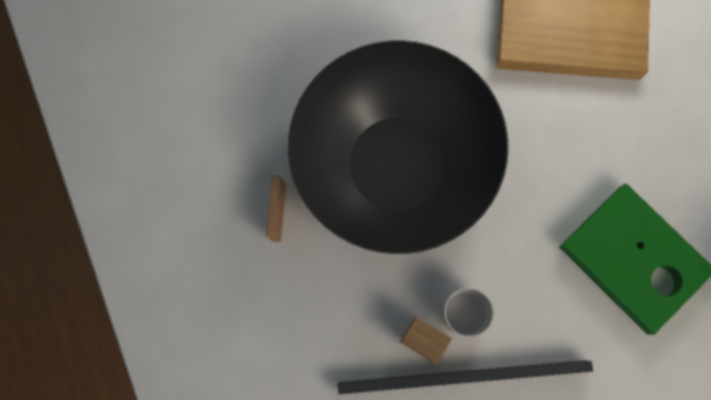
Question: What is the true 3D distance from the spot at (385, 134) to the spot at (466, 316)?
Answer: 7.6in.

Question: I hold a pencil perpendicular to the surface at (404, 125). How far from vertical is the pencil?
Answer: 0°.

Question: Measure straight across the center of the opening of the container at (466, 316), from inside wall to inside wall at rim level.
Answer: 1.6in.

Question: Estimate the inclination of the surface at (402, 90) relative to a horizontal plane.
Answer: 39°.

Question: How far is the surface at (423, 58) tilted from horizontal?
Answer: 66°.

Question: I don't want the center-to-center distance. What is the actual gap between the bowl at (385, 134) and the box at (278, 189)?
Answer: 0.8in.

